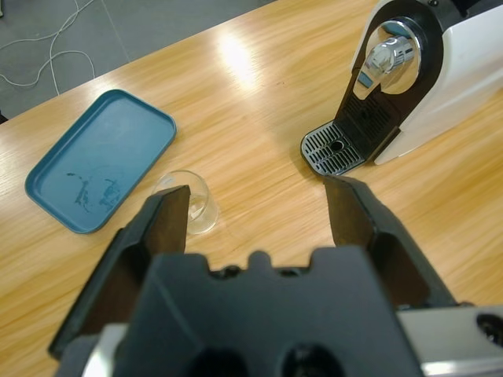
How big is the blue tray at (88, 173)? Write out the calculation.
Physical size ≈ 24.1 cm
Edge pixels: (53, 215), (145, 102)
Size in the image = √((145 − 53)² + (215 − 102)²) = 146 px
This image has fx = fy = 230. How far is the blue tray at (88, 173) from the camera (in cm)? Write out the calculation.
Distance from the camera = focal length × physical size ÷ size in the image = 230 × 24.1 ÷ 146 = 38.0 cm
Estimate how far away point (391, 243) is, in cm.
7.3
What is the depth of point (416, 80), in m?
0.213
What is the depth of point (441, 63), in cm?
19.1
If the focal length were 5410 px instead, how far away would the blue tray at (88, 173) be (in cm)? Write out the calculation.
Distance from the camera = focal length × physical size ÷ size in the image = 5410 × 24.1 ÷ 146 = 893.0 cm
